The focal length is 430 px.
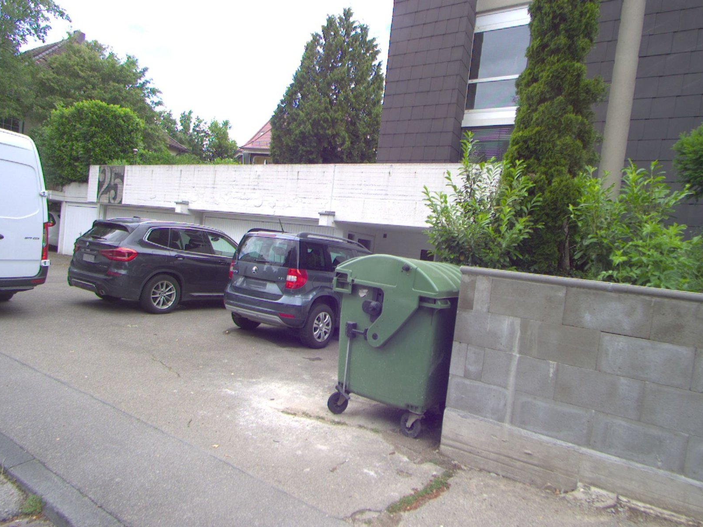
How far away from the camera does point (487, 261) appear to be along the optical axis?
15.2 feet

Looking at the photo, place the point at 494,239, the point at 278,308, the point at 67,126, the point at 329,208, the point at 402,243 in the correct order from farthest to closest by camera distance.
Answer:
the point at 67,126 → the point at 402,243 → the point at 329,208 → the point at 278,308 → the point at 494,239

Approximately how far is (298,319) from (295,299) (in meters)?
0.28

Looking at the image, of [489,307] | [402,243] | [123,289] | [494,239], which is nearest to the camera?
[489,307]

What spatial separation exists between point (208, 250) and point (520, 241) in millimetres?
6280

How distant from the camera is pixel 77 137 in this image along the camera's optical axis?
16.6 m

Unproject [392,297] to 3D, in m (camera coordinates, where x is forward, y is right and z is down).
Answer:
(3.47, 0.33, 0.27)

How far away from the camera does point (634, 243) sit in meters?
3.97

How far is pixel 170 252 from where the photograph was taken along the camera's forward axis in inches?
315

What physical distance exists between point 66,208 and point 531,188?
19.4 m

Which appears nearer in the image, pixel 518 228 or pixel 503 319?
pixel 503 319

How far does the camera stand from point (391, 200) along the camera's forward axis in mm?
9721

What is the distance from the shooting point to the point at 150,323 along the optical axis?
22.8 ft

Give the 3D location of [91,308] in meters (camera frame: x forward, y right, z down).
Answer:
(7.66, -4.61, 0.77)

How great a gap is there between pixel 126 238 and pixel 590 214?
6.88m

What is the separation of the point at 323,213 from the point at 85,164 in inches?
444

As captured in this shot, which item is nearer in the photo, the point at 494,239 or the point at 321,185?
the point at 494,239

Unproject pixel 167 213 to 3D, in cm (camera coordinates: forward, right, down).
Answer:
(1472, -624, -161)

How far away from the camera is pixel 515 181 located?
5169 millimetres

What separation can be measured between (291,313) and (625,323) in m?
4.24

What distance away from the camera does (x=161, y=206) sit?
45.8 feet

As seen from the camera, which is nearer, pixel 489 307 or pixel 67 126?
pixel 489 307

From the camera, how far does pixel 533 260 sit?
4901 millimetres
